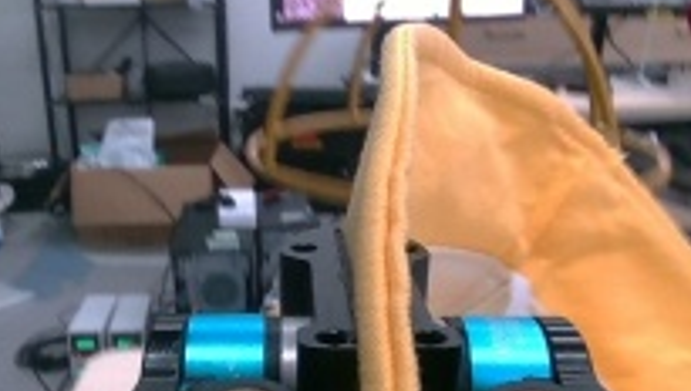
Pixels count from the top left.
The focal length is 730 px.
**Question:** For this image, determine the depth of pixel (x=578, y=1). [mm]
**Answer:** about 1928 mm

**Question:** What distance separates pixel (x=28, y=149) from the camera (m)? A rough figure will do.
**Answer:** about 3.04 m

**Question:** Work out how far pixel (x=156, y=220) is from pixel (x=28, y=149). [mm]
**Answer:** about 914 mm

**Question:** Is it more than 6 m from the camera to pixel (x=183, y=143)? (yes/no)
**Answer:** no

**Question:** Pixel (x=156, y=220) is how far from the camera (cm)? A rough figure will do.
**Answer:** about 252 cm

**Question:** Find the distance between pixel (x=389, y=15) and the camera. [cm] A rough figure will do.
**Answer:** about 176 cm

